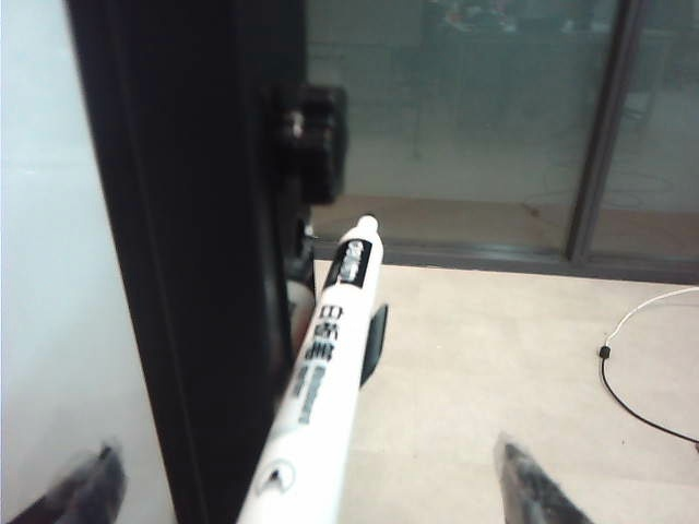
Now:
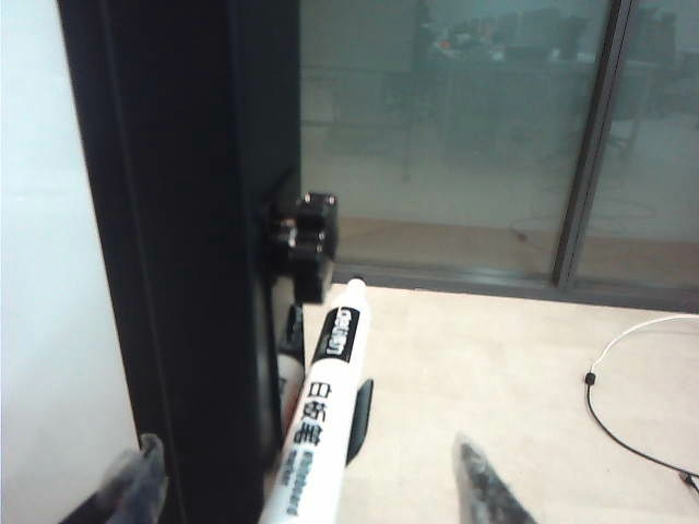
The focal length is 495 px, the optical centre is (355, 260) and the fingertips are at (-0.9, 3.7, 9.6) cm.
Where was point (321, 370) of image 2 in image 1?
[333, 295]
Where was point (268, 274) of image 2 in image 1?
[272, 178]
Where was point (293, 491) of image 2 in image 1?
[305, 403]
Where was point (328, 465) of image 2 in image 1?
[341, 381]
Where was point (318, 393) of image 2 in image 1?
[329, 315]
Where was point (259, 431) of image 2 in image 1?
[268, 351]
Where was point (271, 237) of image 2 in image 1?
[274, 132]
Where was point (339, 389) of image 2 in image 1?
[351, 311]
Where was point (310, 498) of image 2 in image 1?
[323, 409]
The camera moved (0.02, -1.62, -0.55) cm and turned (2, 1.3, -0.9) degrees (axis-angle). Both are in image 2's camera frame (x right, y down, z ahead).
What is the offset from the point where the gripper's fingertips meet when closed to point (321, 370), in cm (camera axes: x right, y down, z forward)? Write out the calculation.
In image 1: (333, 295)
Lens distortion: small
Corrected for the turn = (333, 295) rotated by (-2, -1.3, 0.9) degrees = (321, 312)
Disparity in y = 312 - 370 = -58 px
Pixels from centre = 312 - 260 = 52 px
Depth = (focal length · move down - pixels from centre · move ahead) / disparity = (495 · (-1.62) - 52 · (-0.55)) / (-58) = (-801.9 - (-28.6)) / (-58) = -773.3 / (-58) = 13.3 cm
Right of the camera = (x - centre x) · depth / focal length = (321 - 355) · 13.3 / 495 = -0.9 cm
Down from the camera = (y - centre y) · depth / focal length = (370 - 260) · 13.3 / 495 = 3.0 cm
Offset = (right, down, depth) - fingertips = (-0.9, 3.0, 13.3) - (-0.9, 3.7, 9.6) = (0.0, -0.7, 3.7) cm
Between the fingers? no
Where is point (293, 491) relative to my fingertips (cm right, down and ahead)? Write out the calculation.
In image 1: (305, 403)
Lens distortion: small
Corrected for the turn = (305, 403) rotated by (-2, -1.3, 0.9) degrees = (291, 421)
Disparity in y = 421 - 491 = -70 px
Pixels from centre = 421 - 260 = 161 px
Depth = (focal length · move down - pixels from centre · move ahead) / disparity = (495 · (-1.62) - 161 · (-0.55)) / (-70) = (-801.9 - (-88.55)) / (-70) = -713.35 / (-70) = 10.2 cm
Right of the camera = (x - centre x) · depth / focal length = (293 - 355) · 10.2 / 495 = -1.3 cm
Down from the camera = (y - centre y) · depth / focal length = (491 - 260) · 10.2 / 495 = 4.8 cm
Offset = (right, down, depth) - fingertips = (-1.3, 4.8, 10.2) - (-0.9, 3.7, 9.6) = (-0.4, 1.1, 0.6) cm
Between the fingers? maybe
